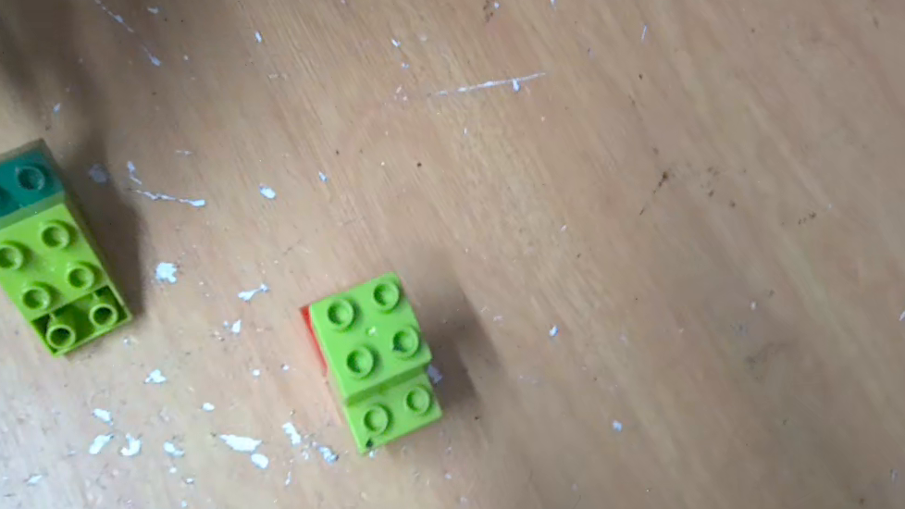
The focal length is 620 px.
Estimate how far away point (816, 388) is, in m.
0.290
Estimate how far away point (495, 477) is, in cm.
25.6
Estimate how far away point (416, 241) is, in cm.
27.7
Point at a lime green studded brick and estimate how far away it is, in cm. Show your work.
Position in the image: (362, 322)
Endpoints: (350, 289), (407, 434)
Size in the image = √((407 − 350)² + (434 − 289)²) = 156 px
True size ≈ 5.2 cm
Depth = focal length × true size / size in the image = 620 × 5.2 / 156 = 20.7 cm
